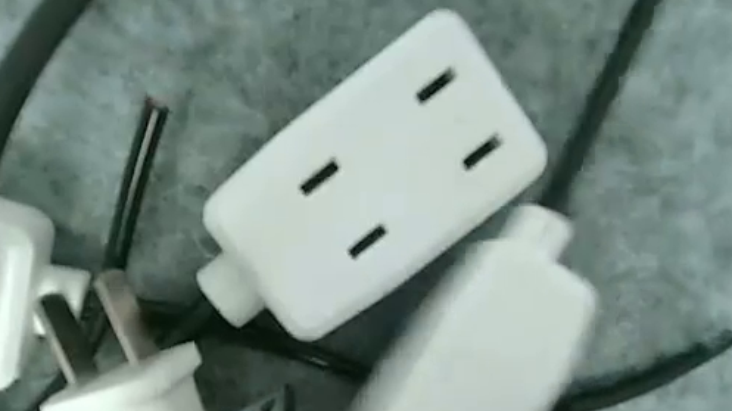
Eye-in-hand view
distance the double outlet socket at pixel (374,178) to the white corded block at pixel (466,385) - 3.4 cm
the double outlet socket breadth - 2.9 cm
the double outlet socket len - 5.7 cm
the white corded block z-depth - 10.1 cm
